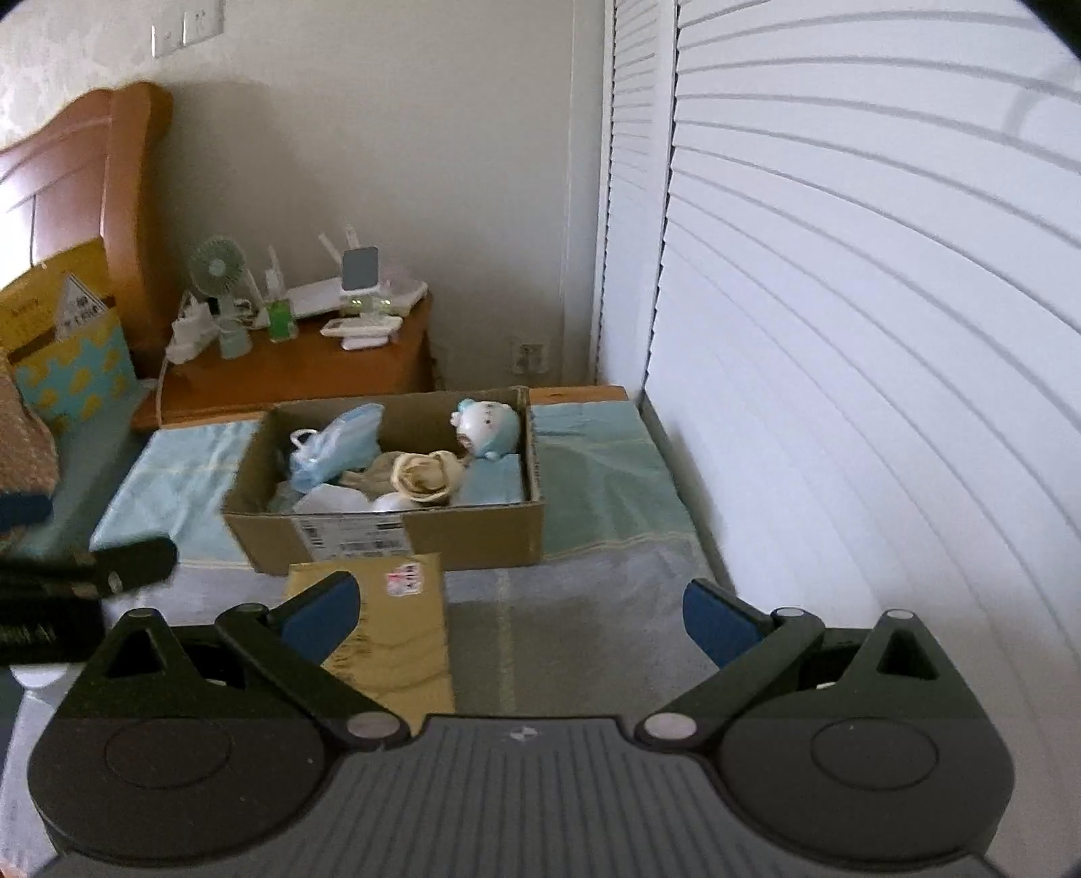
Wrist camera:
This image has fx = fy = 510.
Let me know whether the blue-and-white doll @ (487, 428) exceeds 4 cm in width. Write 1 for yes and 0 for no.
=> 1
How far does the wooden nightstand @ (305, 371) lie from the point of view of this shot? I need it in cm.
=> 70.9 cm
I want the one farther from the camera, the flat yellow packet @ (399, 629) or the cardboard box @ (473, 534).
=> the cardboard box
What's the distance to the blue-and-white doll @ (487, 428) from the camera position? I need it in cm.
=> 38.2 cm
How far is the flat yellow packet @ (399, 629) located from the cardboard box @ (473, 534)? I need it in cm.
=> 9.2 cm
